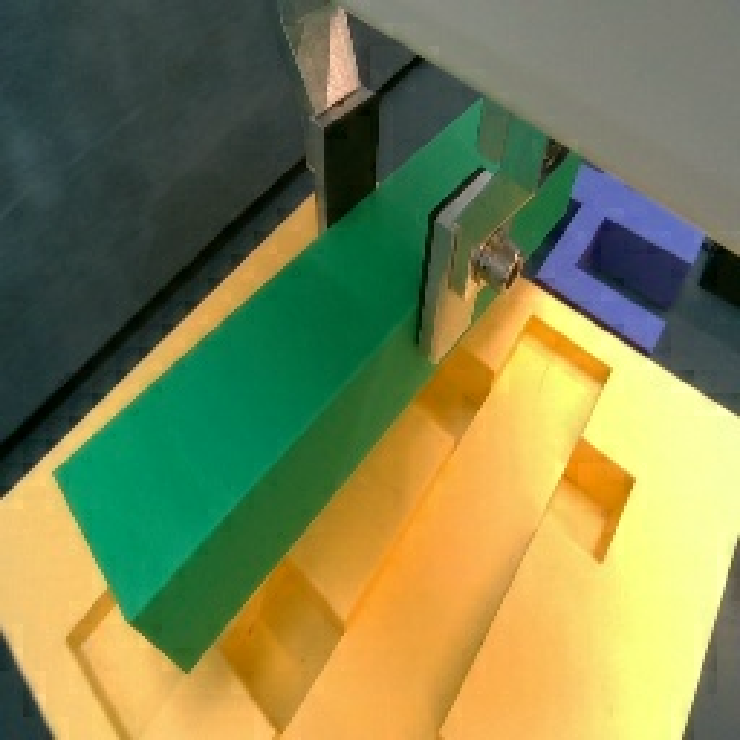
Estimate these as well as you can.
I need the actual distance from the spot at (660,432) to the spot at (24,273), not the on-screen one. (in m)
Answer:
0.329 m
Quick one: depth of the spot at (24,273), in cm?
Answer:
25.6 cm
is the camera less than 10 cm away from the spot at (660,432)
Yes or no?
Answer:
no
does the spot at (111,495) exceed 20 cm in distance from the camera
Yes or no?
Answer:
no
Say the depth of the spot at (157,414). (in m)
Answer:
0.108 m
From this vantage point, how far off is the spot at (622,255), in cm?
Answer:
28.4 cm
